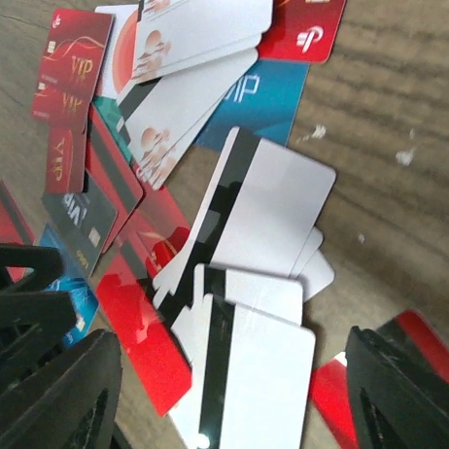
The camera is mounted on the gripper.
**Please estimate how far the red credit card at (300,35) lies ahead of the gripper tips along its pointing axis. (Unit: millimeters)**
The red credit card at (300,35): 92 mm.

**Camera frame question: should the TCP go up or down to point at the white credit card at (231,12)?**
Shift up.

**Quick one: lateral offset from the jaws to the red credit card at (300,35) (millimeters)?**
Estimate: 26 mm to the right.

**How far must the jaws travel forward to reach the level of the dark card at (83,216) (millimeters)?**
148 mm ahead.

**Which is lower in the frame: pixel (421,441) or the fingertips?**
Pixel (421,441) is lower in the frame.

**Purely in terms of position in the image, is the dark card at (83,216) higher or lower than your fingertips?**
In the image, the dark card at (83,216) appears higher than the fingertips.

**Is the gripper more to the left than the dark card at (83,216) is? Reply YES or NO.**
NO

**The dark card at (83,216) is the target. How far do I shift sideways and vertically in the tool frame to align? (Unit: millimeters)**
Shift 96 mm to the left and 32 mm down.

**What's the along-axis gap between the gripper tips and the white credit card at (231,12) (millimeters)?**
116 mm ahead.

